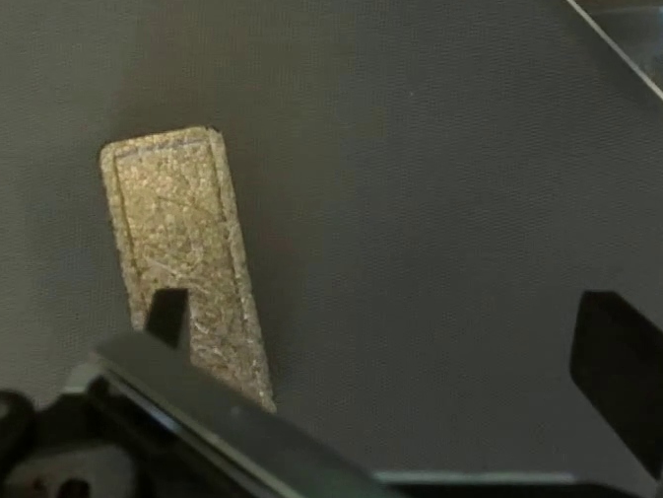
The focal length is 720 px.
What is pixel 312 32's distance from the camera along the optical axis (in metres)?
0.302

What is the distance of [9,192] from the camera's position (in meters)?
0.284

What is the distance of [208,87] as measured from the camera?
297 mm

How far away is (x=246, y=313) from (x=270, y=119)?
8.2 centimetres

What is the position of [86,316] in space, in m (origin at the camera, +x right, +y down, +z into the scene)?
(-0.103, 0.028, 0.296)

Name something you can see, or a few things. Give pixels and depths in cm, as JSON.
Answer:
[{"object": "eraser", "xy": [174, 214], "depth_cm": 28.1}]

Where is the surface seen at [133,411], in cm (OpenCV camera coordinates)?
(-2.9, 2.4, 10.4)

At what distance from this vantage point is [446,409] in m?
0.328

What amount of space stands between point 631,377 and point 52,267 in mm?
225

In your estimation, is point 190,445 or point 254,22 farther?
point 254,22

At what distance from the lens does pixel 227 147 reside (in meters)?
0.301

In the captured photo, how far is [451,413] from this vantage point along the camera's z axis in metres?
0.329

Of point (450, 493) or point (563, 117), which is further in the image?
point (563, 117)

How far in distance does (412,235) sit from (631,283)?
0.100m

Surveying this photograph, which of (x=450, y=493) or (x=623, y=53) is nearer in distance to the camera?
(x=450, y=493)

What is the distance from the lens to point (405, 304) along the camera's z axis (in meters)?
0.321

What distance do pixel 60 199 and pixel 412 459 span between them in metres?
0.189

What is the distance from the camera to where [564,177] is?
0.327 m
